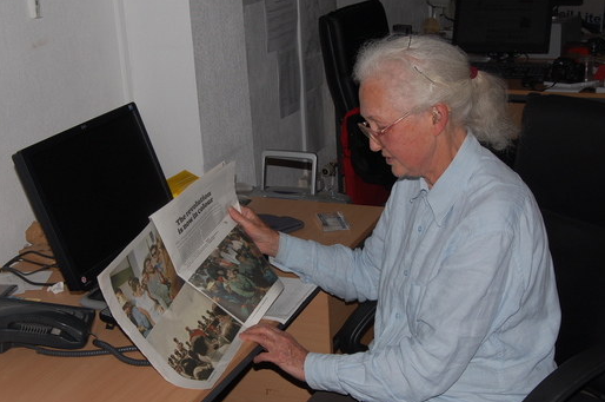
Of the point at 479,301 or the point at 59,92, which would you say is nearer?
the point at 479,301

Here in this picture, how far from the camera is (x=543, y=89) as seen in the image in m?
3.16

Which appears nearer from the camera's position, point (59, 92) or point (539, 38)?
point (59, 92)

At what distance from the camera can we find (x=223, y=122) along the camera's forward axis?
7.41 ft

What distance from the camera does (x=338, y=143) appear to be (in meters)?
3.08

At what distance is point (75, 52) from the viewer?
77.0 inches

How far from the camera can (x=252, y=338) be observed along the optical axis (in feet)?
4.46

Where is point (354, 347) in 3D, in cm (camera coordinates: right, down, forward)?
(12, 32, 159)

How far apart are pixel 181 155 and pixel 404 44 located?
1.05 meters

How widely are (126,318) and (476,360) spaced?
61 centimetres

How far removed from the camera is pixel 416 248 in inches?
52.4

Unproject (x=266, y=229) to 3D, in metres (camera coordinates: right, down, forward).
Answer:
(-0.08, 0.06, 1.60)

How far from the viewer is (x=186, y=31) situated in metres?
2.04

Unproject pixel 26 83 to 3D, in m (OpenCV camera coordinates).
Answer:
(-0.69, -0.29, 1.79)

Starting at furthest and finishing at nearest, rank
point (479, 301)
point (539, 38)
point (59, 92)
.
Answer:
point (539, 38)
point (59, 92)
point (479, 301)

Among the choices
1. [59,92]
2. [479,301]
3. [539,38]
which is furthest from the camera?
[539,38]

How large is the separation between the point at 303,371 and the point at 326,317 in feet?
1.33

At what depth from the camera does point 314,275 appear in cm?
159

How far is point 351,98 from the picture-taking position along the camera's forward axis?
289 centimetres

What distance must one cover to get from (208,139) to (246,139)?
0.84ft

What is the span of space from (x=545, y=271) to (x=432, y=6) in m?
3.79

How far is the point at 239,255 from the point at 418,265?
0.41 meters
